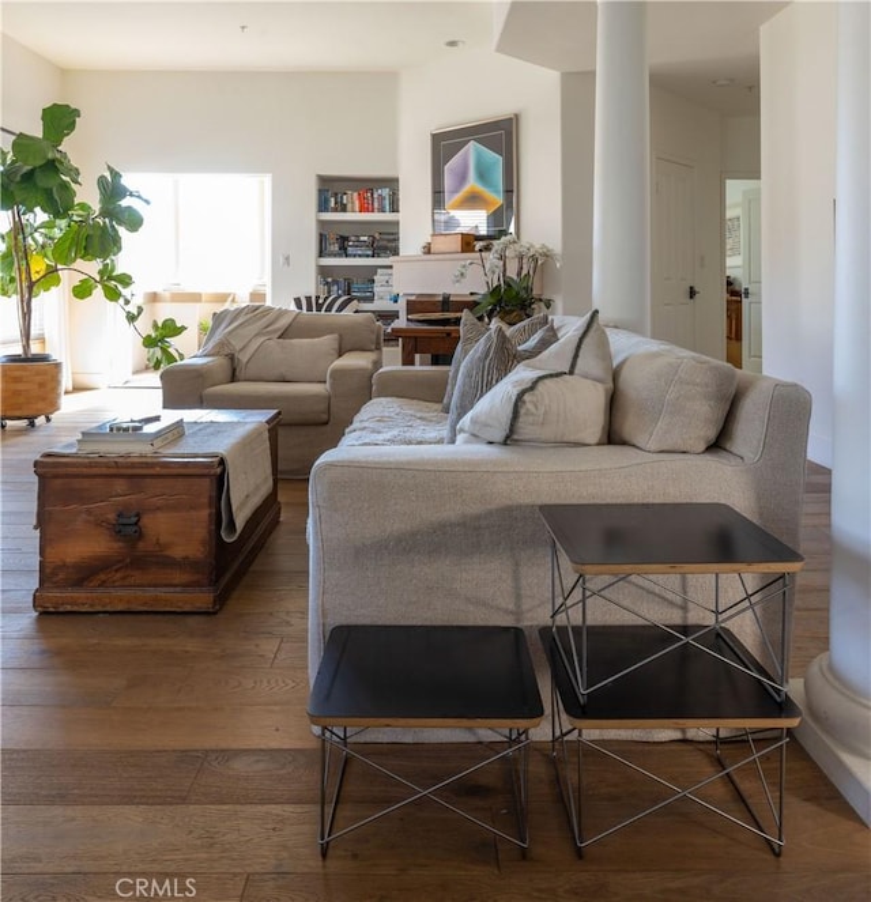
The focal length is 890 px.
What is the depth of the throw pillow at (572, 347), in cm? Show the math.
Opposite edges: (524, 364), (613, 363)
Physical size ≈ 21.1 cm
Apparent size = √((613 - 524)² + (364 - 363)²) = 89 px
Distance = focal length × physical size / apparent size = 890 × 21.1 / 89 = 211.0 cm
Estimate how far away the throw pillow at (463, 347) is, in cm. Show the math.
Opposite edges: (469, 310), (446, 413)
Physical size ≈ 40.3 cm
Apparent size = √((469 - 446)² + (413 - 310)²) = 106 px
Distance = focal length × physical size / apparent size = 890 × 40.3 / 106 = 338.4 cm
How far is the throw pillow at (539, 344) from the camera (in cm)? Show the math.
Opposite edges: (517, 359), (556, 329)
Physical size ≈ 15.1 cm
Apparent size = √((556 - 517)² + (359 - 329)²) = 49 px
Distance = focal length × physical size / apparent size = 890 × 15.1 / 49 = 274.3 cm
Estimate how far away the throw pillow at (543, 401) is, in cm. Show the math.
Opposite edges: (458, 425), (607, 428)
Physical size ≈ 32.9 cm
Apparent size = √((607 - 458)² + (428 - 425)²) = 149 px
Distance = focal length × physical size / apparent size = 890 × 32.9 / 149 = 196.5 cm
